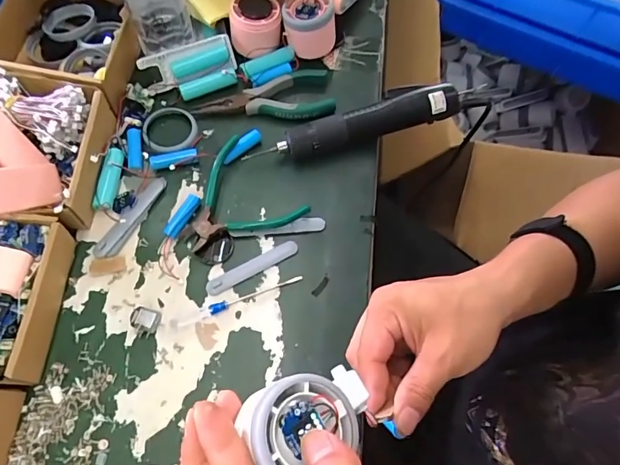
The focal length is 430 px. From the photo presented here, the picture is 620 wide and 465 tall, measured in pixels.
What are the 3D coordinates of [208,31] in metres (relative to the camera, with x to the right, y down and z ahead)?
(-0.120, -0.239, 0.514)

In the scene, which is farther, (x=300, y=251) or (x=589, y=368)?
(x=300, y=251)

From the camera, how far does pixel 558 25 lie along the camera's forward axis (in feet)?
2.026

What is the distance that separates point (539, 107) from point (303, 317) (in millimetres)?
818

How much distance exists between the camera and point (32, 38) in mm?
501

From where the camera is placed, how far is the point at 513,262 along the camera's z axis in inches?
12.96

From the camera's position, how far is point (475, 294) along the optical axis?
0.309 metres

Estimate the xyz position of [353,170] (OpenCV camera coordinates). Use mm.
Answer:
(47, -67, 467)

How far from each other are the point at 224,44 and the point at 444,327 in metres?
0.394

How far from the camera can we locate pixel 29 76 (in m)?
0.438

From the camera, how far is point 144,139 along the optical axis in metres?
0.466

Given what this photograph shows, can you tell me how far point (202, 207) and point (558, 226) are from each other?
32.9cm

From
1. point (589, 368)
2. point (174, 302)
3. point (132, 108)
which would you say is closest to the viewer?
point (589, 368)

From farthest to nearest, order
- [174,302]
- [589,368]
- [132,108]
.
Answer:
[132,108] → [174,302] → [589,368]

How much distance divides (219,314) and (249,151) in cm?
17.8

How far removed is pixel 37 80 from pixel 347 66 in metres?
0.340

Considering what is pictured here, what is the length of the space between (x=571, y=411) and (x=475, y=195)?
1.382 ft

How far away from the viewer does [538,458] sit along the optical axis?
313 millimetres

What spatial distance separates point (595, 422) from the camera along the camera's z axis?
258mm

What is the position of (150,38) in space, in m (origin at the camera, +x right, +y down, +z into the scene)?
(-0.178, -0.216, 0.484)

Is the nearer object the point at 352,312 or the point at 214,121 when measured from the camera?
the point at 352,312

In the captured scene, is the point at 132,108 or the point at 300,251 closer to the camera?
the point at 300,251

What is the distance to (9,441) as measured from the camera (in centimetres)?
35.0
